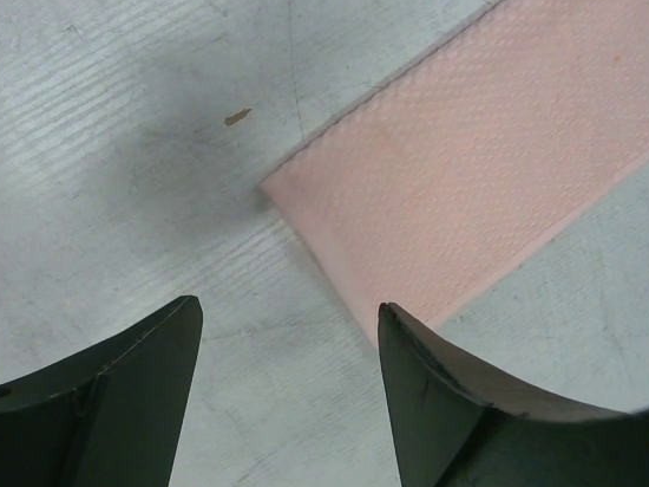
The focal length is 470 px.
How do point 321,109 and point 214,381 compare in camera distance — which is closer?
point 321,109

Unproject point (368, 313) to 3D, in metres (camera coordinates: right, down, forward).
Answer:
(0.024, 0.038, 0.253)

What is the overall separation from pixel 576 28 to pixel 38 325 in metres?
0.293

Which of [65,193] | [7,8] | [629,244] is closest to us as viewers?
[7,8]

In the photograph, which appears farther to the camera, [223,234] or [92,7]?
[223,234]

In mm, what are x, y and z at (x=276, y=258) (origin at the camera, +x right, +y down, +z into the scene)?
(-23, 7, 226)

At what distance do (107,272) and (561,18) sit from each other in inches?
9.71

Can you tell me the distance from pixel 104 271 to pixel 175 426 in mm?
106

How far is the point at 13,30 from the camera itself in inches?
6.53

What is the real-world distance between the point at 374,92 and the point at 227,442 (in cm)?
19.9

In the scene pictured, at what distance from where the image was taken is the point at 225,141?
202 millimetres

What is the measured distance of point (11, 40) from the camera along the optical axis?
0.167 m

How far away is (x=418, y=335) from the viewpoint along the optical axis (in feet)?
0.366

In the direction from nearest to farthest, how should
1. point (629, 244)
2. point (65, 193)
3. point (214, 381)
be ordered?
1. point (65, 193)
2. point (214, 381)
3. point (629, 244)

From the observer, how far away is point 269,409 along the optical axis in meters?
0.253

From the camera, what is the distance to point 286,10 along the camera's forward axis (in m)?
0.193

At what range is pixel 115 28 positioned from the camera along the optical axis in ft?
0.577

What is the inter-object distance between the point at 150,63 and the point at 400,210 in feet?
0.439

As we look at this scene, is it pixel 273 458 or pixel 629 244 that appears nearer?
pixel 273 458

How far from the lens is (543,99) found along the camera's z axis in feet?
0.794

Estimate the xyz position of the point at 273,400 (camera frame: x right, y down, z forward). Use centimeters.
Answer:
(-2.8, 8.6, 25.2)

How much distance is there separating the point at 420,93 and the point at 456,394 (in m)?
0.177

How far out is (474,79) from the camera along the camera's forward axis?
0.229 m
